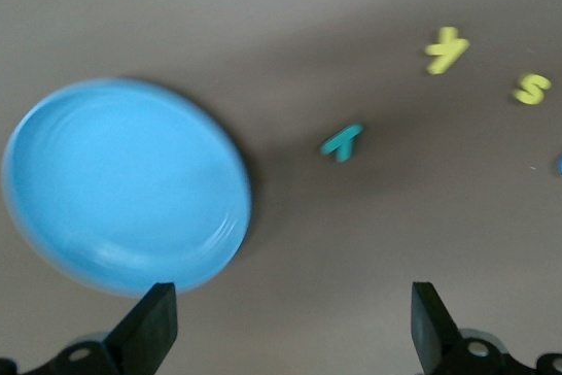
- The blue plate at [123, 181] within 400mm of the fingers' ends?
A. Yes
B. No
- A
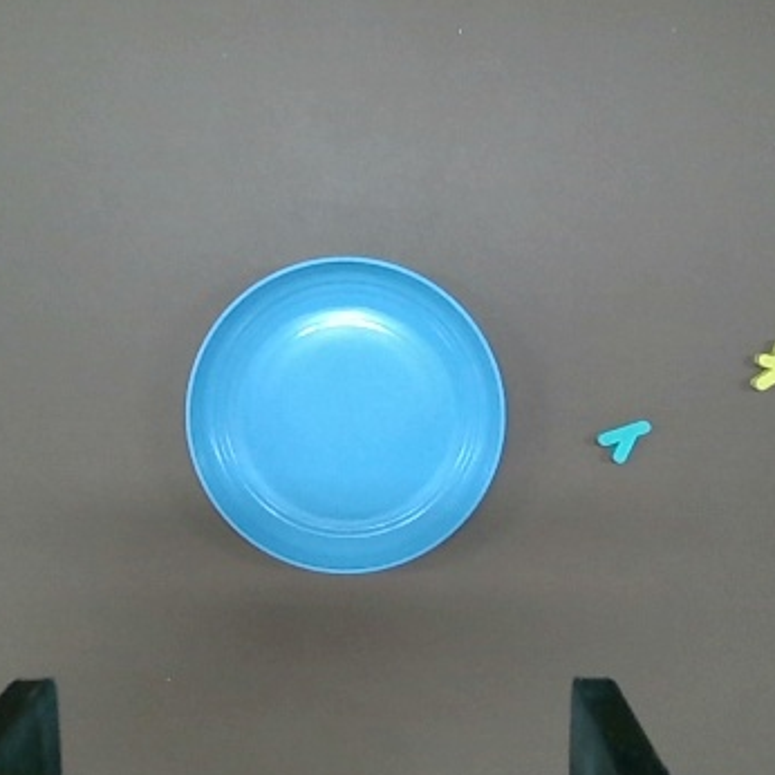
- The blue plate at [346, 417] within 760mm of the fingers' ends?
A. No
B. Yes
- B
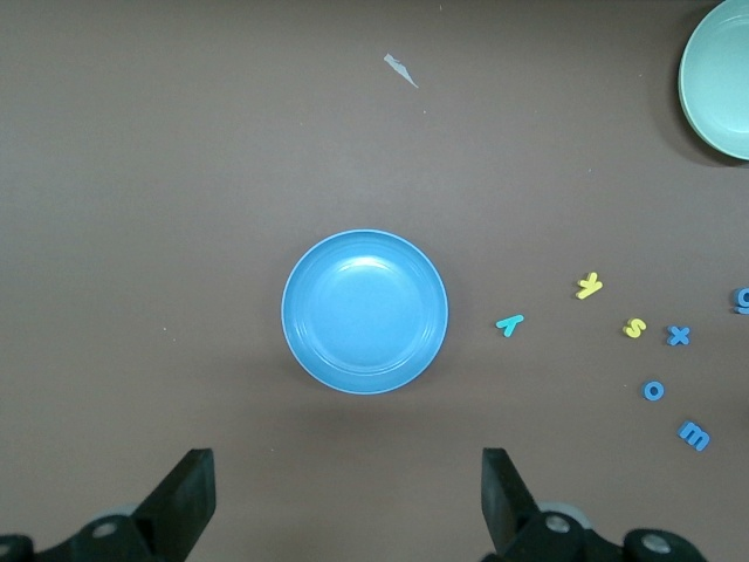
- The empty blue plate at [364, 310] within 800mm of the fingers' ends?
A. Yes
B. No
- A
